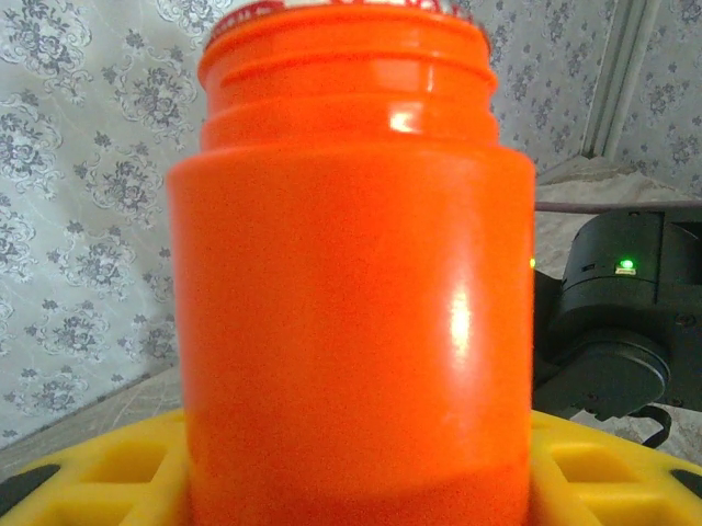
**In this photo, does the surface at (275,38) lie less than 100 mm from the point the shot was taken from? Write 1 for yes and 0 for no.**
1

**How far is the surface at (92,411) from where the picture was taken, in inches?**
Depth: 19.3 in.

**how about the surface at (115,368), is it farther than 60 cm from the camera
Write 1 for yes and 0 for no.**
0

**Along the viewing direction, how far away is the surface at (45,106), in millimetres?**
Around 334 mm.

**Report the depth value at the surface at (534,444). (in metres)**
Estimated at 0.067 m.

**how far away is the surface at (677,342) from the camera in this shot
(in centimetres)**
The surface at (677,342) sits about 16.1 cm away.

